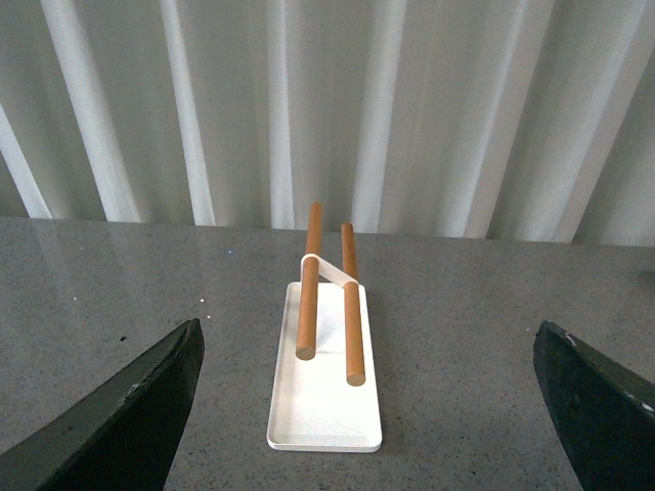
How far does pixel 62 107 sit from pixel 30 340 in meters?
0.400

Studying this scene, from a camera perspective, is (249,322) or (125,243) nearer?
(249,322)

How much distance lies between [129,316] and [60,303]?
105 mm

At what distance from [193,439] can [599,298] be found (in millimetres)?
576

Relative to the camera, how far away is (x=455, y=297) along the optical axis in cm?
58.2

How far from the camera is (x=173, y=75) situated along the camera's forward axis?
0.587 meters

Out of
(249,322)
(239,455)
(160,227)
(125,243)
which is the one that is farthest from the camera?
(160,227)

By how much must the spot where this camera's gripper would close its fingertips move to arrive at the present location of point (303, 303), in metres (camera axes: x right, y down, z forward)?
(-0.029, 0.022, 0.242)

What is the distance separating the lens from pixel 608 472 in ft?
0.254

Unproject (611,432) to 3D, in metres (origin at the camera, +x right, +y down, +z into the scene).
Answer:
(0.054, 0.034, 0.076)

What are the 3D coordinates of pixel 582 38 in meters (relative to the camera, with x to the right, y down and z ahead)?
(0.357, -0.298, 0.564)

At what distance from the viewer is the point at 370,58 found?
58.4cm

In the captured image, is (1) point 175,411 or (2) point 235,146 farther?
(2) point 235,146

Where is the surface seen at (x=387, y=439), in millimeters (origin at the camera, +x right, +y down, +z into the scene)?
(57, 177, 385)

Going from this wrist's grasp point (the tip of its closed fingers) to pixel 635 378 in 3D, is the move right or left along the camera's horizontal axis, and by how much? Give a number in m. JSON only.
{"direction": "right", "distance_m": 0.050}

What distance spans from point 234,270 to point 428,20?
44.6cm

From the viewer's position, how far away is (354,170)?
2.268 ft

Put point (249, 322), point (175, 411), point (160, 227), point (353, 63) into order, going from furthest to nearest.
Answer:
point (160, 227) > point (353, 63) > point (249, 322) > point (175, 411)

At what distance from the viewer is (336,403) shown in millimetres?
414

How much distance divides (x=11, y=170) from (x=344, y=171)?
570mm

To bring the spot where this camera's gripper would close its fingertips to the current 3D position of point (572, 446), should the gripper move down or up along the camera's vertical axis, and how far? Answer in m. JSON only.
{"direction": "down", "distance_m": 0.020}

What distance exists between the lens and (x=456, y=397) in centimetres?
43.1

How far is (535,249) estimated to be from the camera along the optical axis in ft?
2.336

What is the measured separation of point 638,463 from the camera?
0.071m

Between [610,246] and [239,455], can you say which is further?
[610,246]

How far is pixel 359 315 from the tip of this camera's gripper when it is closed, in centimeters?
26.4

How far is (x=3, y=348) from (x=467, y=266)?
0.633m
